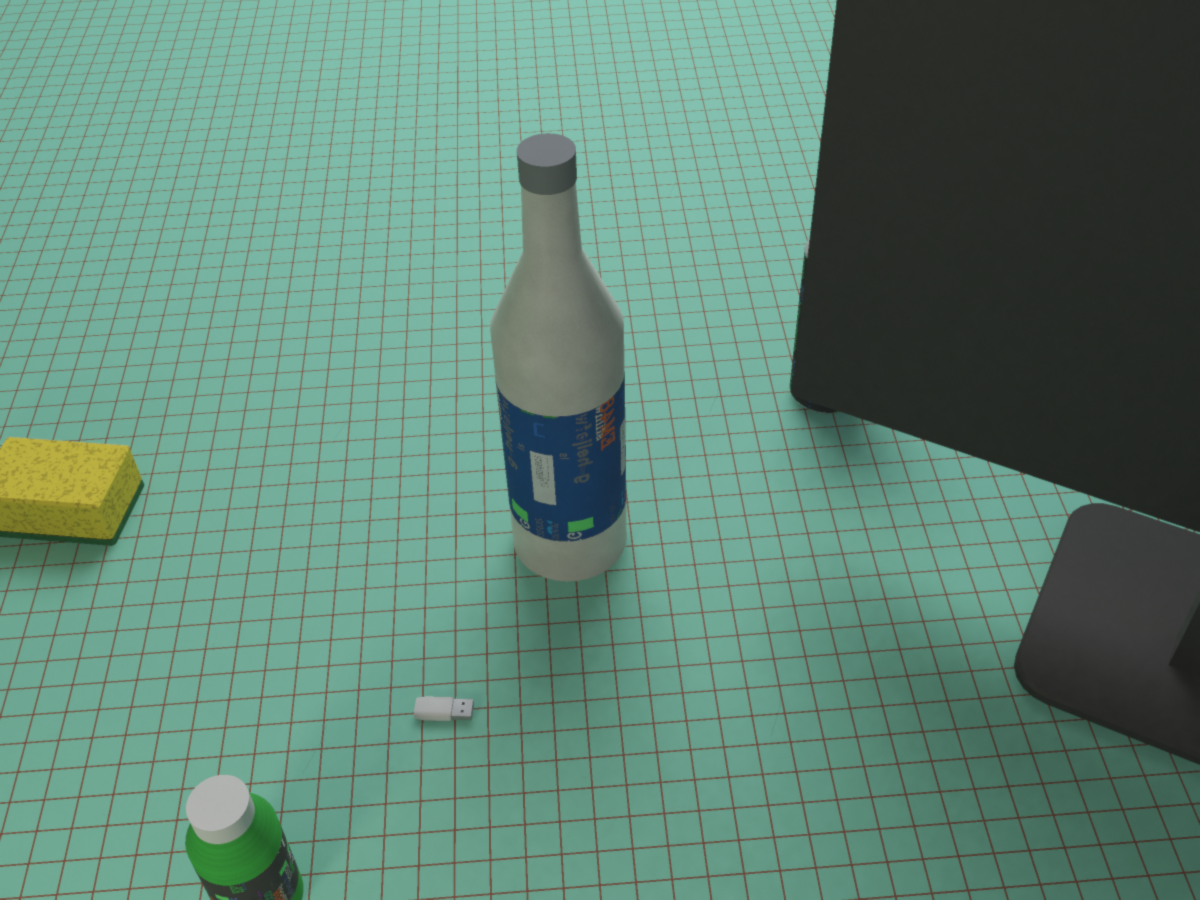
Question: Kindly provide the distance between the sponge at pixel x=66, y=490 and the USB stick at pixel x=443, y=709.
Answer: 30.0 cm

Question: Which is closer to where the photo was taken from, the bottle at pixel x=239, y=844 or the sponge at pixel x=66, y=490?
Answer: the bottle

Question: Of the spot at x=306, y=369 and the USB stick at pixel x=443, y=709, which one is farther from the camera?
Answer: the spot at x=306, y=369

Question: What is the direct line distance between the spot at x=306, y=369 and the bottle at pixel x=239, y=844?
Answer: 44.4 cm

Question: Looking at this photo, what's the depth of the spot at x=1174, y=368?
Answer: 67.6 cm

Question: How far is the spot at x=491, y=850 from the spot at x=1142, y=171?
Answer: 48.3 cm

